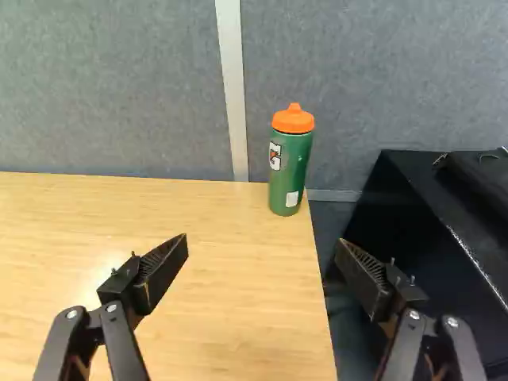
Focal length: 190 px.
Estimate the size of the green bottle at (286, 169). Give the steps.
Actual size: about 22.1 cm
Edges: (280, 215), (296, 102)
Size in the image = sqrt((296 - 280)^2 + (215 - 102)^2) = 114 px
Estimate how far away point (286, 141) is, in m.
0.31
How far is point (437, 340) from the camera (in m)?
0.10
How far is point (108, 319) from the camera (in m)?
0.10
